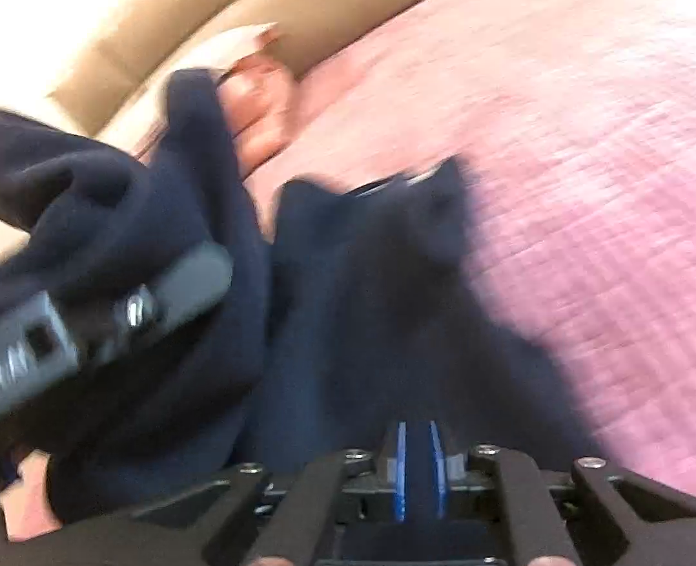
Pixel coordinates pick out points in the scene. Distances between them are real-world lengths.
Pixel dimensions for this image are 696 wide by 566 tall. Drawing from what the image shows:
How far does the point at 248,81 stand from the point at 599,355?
0.880m

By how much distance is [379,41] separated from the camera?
3.476 ft

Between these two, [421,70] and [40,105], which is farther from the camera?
[40,105]

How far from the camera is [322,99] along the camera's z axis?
37.53 inches

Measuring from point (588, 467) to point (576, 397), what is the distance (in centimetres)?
11.6

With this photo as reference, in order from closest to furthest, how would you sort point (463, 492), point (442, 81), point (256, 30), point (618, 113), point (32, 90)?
1. point (463, 492)
2. point (618, 113)
3. point (442, 81)
4. point (256, 30)
5. point (32, 90)

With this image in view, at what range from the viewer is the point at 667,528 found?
5.2 cm

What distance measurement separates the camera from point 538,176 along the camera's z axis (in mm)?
316

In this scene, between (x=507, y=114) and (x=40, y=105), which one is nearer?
(x=507, y=114)

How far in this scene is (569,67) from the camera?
1.318 ft

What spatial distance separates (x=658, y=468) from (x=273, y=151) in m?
0.853

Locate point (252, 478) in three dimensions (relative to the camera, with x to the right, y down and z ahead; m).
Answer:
(-0.019, 0.037, 0.085)

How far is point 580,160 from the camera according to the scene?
0.297m

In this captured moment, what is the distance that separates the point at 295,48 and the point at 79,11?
35.79 inches

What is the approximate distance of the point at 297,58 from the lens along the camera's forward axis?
4.191 ft

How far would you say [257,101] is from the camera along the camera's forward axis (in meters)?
0.886

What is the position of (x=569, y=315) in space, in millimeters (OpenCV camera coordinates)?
(110, 16, 221)

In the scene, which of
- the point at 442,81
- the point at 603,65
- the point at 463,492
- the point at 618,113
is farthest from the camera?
the point at 442,81

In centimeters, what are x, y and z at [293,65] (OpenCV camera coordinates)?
(-17.2, -62.8, 128.7)

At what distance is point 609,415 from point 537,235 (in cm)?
13.6

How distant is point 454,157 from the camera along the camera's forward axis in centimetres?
41.2

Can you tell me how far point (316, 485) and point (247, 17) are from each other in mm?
1437

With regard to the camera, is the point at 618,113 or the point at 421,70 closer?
the point at 618,113
